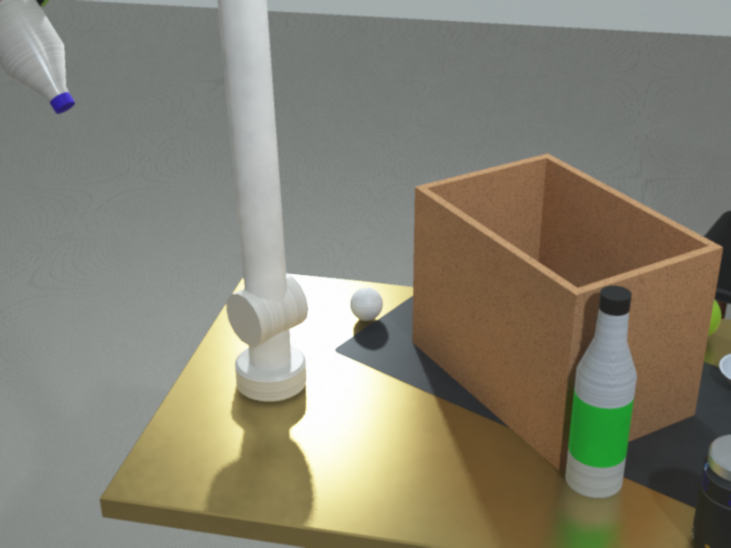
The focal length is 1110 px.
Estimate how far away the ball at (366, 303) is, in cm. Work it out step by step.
Actual size ≈ 4.4 cm
Endpoints: (361, 320), (371, 287)
Apparent size = √((371 - 361)² + (320 - 287)²) = 34 px
Distance from the camera = focal length · actual size / apparent size = 1110 · 4.4 / 34 = 143.6 cm
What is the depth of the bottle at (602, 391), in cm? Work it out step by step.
Actual size ≈ 5.7 cm
Endpoints: (575, 388), (633, 395)
Apparent size = √((633 - 575)² + (395 - 388)²) = 58 px
Distance from the camera = focal length · actual size / apparent size = 1110 · 5.7 / 58 = 109.1 cm
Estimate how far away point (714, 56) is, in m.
5.209
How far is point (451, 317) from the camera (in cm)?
132.2
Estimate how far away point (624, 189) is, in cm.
390.1
